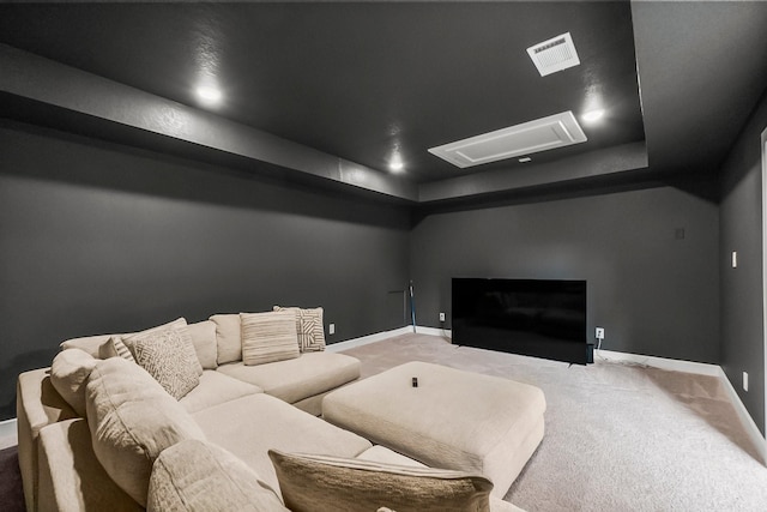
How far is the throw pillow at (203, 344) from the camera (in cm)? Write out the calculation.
Endpoints: (200, 321), (210, 369)
True span ≈ 38.1 cm
Span in pixels = √((210 - 200)² + (369 - 321)²) = 49 px
Focal length ≈ 350 px
Depth = focal length · true span / span in pixels = 350 · 38.1 / 49 = 272.1 cm
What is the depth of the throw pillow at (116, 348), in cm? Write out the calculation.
Endpoints: (99, 355), (133, 355)
True span ≈ 19.6 cm
Span in pixels = 133 - 99 = 34 px
Depth = focal length · true span / span in pixels = 350 · 19.6 / 34 = 201.8 cm
